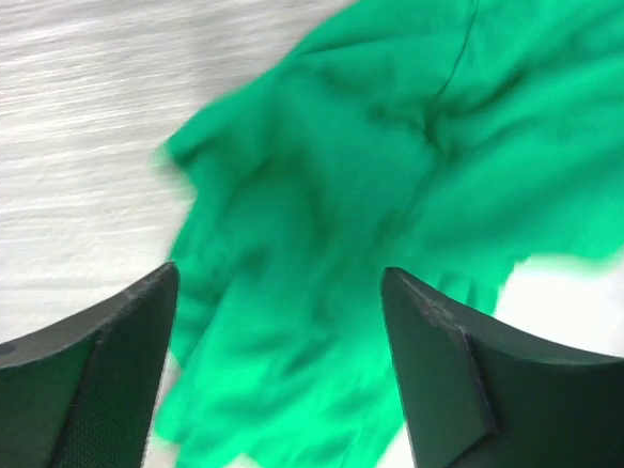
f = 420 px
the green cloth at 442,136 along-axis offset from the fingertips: 85mm
